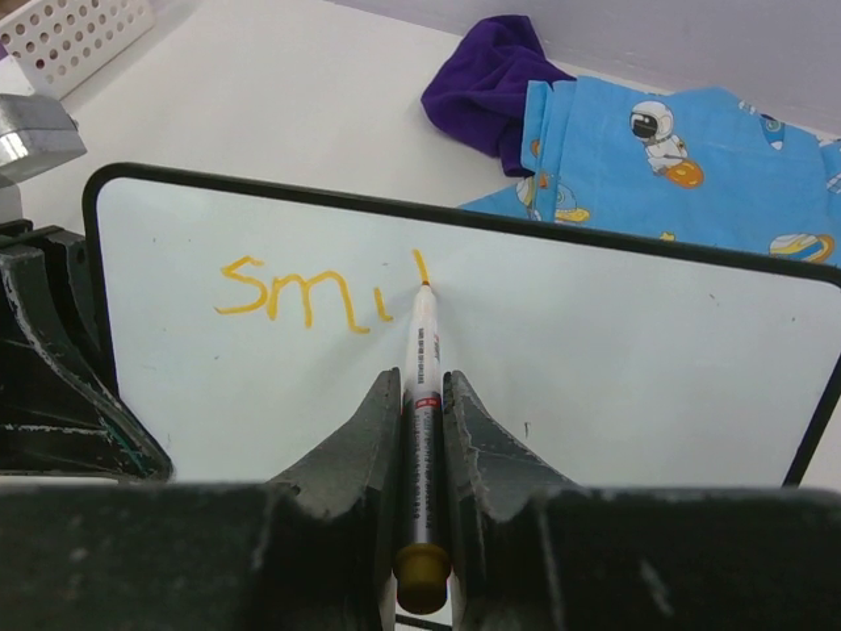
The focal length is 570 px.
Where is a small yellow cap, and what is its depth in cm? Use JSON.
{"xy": [422, 564], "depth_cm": 8.8}
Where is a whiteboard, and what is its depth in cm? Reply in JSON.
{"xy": [655, 355], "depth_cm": 21.8}
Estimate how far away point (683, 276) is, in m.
0.205
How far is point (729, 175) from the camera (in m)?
0.448
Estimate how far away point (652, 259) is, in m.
0.205
